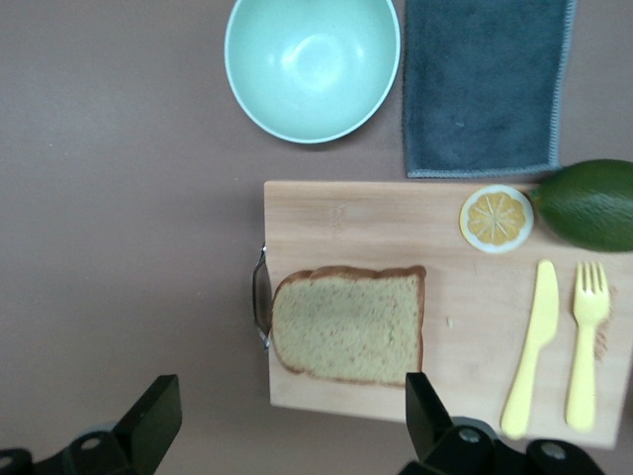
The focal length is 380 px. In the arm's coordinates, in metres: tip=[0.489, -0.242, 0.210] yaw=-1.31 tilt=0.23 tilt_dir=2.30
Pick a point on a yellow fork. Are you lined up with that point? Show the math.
Yellow fork: pixel (591, 301)
Where the gripper would land: (348, 256)
Gap right in the image ≈ 0.206 m
Gap up in the image ≈ -0.029 m
Image right, in the arm's axes = (cos(yaw), sin(yaw)) = (cos(-1.31), sin(-1.31)) = (0.258, -0.966)
Image up, in the arm's axes = (-sin(yaw), cos(yaw)) = (0.966, 0.258)
Move = gap right * image right + gap up * image up = 0.206 * (0.258, -0.966) + (-0.029) * (0.966, 0.258) = (0.025, -0.206) m
New position = tip + move = (0.489, -0.242) + (0.025, -0.206) = (0.514, -0.448) m
Length of the move = sqrt(0.025^2 + (-0.206)^2) = 0.208 m
Lined up (within 0.02 m)? 0.208 >= 0.02, so no
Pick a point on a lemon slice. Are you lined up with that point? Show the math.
Lemon slice: pixel (497, 215)
Where the gripper would land: (348, 256)
Gap right in the image ≈ 0.127 m
Gap up in the image ≈ 0.042 m
Image right, in the arm's axes = (cos(yaw), sin(yaw)) = (cos(-1.31), sin(-1.31)) = (0.258, -0.966)
Image up, in the arm's axes = (-sin(yaw), cos(yaw)) = (0.966, 0.258)
Move = gap right * image right + gap up * image up = 0.127 * (0.258, -0.966) + 0.042 * (0.966, 0.258) = (0.073, -0.112) m
New position = tip + move = (0.489, -0.242) + (0.073, -0.112) = (0.562, -0.354) m
Length of the move = sqrt(0.073^2 + (-0.112)^2) = 0.134 m
Lined up (within 0.02 m)? 0.134 >= 0.02, so no
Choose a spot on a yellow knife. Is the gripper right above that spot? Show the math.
Yellow knife: pixel (544, 321)
Where the gripper would land: (348, 256)
Gap right in the image ≈ 0.174 m
Gap up in the image ≈ -0.052 m
Image right, in the arm's axes = (cos(yaw), sin(yaw)) = (cos(-1.31), sin(-1.31)) = (0.258, -0.966)
Image up, in the arm's axes = (-sin(yaw), cos(yaw)) = (0.966, 0.258)
Move = gap right * image right + gap up * image up = 0.174 * (0.258, -0.966) + (-0.052) * (0.966, 0.258) = (-0.005, -0.181) m
New position = tip + move = (0.489, -0.242) + (-0.005, -0.181) = (0.484, -0.423) m
Length of the move = sqrt((-0.005)^2 + (-0.181)^2) = 0.181 m
Lined up (within 0.02 m)? 0.181 >= 0.02, so no
